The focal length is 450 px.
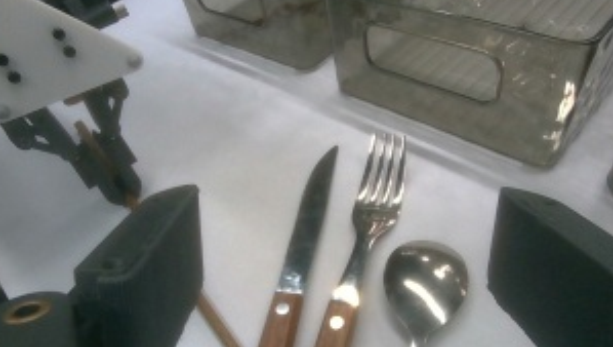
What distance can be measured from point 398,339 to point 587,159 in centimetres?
14.6

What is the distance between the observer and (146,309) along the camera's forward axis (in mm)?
71

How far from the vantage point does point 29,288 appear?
0.792ft

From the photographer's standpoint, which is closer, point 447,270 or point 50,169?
point 447,270

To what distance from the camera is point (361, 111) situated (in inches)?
11.83

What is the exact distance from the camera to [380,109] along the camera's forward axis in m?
0.298

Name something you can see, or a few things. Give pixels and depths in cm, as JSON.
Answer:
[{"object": "wood-handled knife", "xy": [306, 235], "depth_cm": 23.1}, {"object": "steel spoon", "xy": [425, 284], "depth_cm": 19.9}, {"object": "wood-handled fork", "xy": [374, 204], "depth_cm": 24.1}, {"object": "chopstick", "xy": [224, 331], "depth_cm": 20.3}]

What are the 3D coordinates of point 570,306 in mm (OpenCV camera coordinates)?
(45, 23, 76)

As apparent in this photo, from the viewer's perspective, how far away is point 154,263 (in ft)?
0.242

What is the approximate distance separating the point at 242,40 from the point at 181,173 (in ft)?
0.467

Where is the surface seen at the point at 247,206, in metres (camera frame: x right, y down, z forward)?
(-0.034, 0.019, 0.258)

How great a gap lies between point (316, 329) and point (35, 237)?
7.33 inches

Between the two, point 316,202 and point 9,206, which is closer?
point 316,202

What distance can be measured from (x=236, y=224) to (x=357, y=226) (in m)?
0.068

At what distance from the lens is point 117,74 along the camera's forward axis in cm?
21.6

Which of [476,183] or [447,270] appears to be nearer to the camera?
[447,270]

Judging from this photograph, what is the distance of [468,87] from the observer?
0.297m

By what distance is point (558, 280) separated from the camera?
78mm
